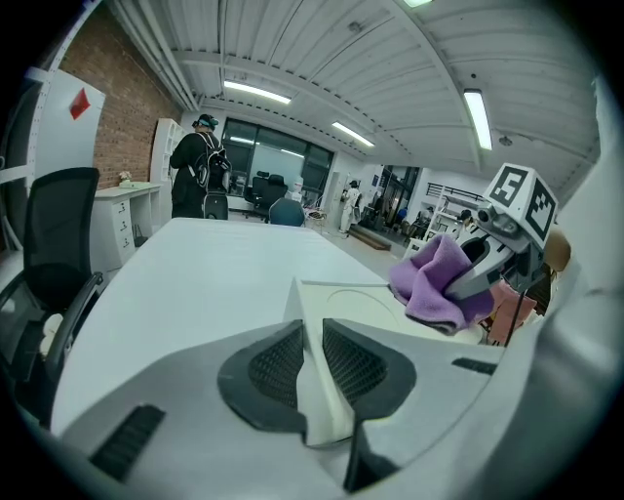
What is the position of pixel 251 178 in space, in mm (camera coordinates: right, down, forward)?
(-1814, -2042, 3873)

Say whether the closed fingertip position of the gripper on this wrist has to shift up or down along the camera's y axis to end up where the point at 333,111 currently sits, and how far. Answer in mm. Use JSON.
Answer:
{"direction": "up", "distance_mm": 3088}

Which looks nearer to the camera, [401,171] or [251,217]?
[251,217]

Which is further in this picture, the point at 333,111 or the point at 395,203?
the point at 395,203

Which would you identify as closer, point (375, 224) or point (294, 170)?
point (294, 170)

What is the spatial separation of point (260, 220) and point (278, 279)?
3.473 m

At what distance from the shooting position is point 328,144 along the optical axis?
13.715 feet

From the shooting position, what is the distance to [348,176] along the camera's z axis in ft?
14.901

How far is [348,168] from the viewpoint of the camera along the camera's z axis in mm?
4778

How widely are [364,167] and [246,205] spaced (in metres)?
4.338

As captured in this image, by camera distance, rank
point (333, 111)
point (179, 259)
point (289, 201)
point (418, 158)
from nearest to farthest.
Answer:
point (179, 259), point (289, 201), point (333, 111), point (418, 158)

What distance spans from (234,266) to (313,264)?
0.684 feet

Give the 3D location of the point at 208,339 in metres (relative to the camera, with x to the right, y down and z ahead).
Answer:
(-0.130, 0.113, 0.143)

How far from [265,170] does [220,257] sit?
449.6cm

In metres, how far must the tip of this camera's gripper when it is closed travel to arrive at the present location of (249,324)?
0.136

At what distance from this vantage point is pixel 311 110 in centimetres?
274.8

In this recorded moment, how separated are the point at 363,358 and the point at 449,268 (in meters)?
0.162

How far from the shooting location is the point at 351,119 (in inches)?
106.08

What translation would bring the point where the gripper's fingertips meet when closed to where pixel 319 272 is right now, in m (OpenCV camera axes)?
(0.007, 0.011, 0.269)

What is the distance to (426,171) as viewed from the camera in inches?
198.08

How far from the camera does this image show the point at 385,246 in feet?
13.420

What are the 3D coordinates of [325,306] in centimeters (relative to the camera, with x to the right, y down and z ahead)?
(1.1, 5.3, 12.9)

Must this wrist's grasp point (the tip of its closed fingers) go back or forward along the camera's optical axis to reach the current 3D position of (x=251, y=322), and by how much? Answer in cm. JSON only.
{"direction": "forward", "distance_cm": 8.1}

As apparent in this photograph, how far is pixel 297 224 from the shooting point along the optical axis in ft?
5.917

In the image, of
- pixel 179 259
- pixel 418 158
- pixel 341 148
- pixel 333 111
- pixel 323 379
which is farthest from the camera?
pixel 341 148

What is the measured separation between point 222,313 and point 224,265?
0.444 feet

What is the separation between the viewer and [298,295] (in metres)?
0.132
